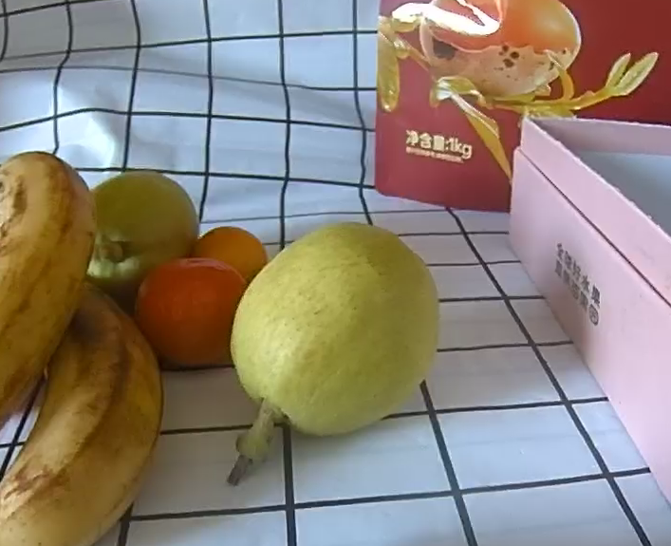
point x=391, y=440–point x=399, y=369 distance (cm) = 2.7
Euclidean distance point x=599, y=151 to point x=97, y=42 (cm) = 32.1
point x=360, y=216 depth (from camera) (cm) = 40.2
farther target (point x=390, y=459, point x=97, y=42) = point x=97, y=42
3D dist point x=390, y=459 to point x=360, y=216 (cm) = 21.1
